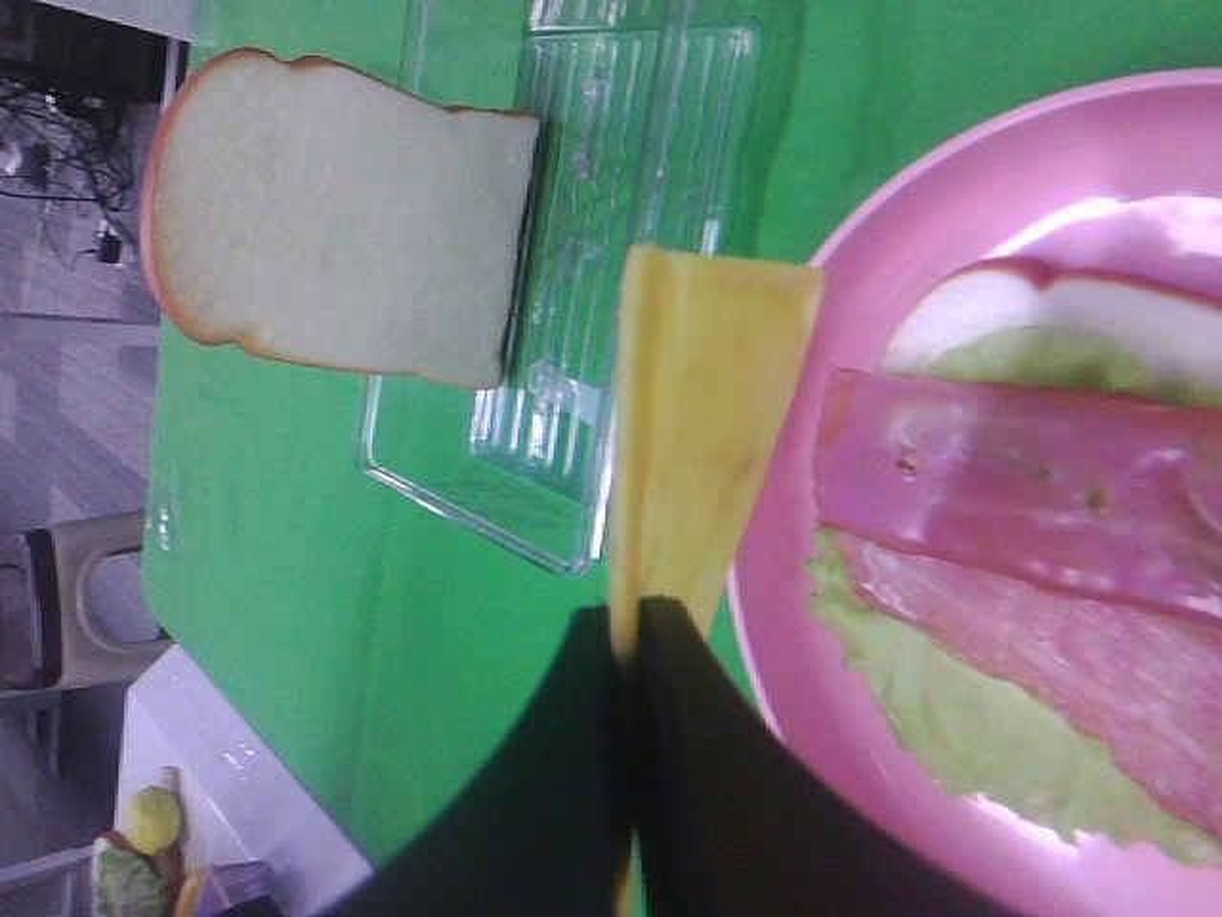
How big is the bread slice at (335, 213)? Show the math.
True size ≈ 13.0 cm
Edge pixels: (146, 185), (518, 241)
Size in the image = √((518 - 146)² + (241 - 185)²) = 376 px
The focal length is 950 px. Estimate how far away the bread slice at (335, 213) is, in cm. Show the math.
Depth = focal length · true size / size in the image = 950 · 13.0 / 376 = 32.8 cm
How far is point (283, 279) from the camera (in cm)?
31.9
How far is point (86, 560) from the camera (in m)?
1.641
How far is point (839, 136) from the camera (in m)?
0.280
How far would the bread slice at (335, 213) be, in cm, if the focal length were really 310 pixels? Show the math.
Depth = focal length · true size / size in the image = 310 · 13.0 / 376 = 10.7 cm
